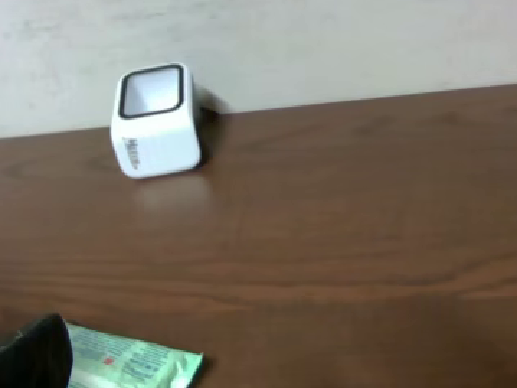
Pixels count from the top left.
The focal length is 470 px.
Suppose the packet located at (130, 378) were carried across to the other side of the gripper. Would the gripper then be to the right of it, as the camera sees it?
no

In a camera frame with z pointing forward, is the z-offset from the white box-shaped barcode scanner to the packet located at (130, 378) positive or negative?
negative

Suppose someone insists the packet located at (130, 378) is not farther from the camera than the white box-shaped barcode scanner. Are they wrong or right?
right

Which side of the image, right or left, is farther from the white box-shaped barcode scanner?
right

If you faced the camera, which of your ears, right or left, would be farther from the white box-shaped barcode scanner?
left

